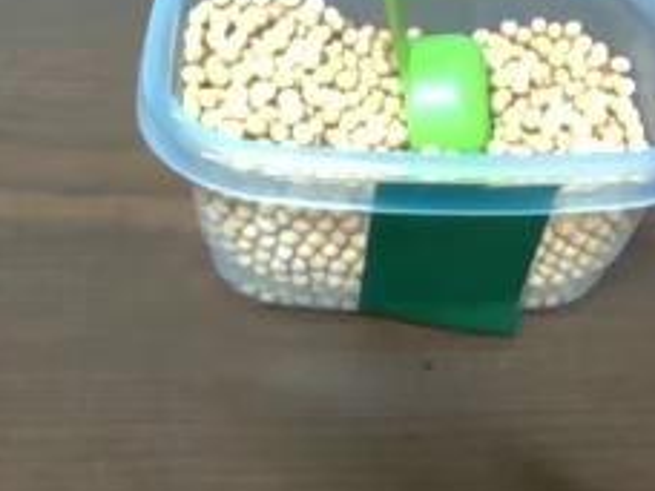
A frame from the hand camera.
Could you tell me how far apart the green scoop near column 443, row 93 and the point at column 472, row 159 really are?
approximately 5.9 cm

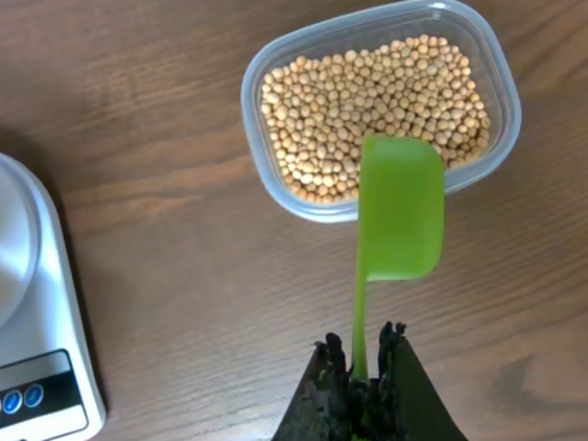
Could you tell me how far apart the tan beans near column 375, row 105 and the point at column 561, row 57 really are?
approximately 17.2 cm

